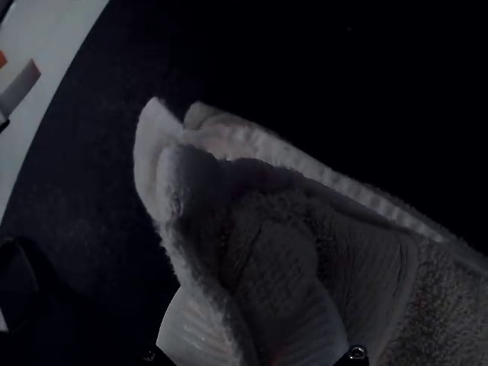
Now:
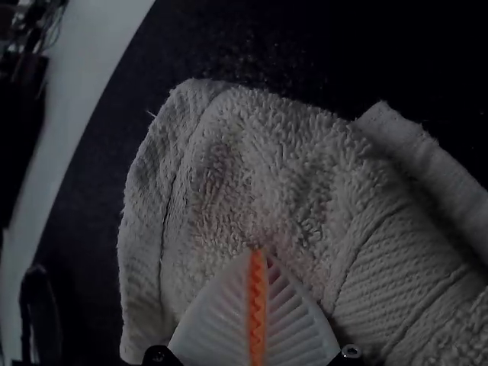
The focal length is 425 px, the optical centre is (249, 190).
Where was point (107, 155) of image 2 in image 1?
[62, 141]
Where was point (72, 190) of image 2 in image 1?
[31, 175]
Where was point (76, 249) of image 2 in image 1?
[39, 216]
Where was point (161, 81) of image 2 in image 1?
[104, 84]
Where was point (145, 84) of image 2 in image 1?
[90, 87]
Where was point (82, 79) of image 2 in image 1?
[26, 96]
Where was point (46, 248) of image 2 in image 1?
[7, 229]
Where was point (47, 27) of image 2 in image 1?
out of view
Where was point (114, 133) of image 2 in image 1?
[67, 124]
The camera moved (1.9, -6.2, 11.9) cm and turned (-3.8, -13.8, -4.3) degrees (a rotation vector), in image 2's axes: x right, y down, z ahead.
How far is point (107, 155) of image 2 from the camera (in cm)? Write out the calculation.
In image 1: (62, 141)
Lens distortion: too large to triangulate
Depth ≈ 30.4 cm
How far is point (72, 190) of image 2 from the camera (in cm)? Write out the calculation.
In image 1: (31, 175)
Lens distortion: too large to triangulate
Depth ≈ 35.2 cm
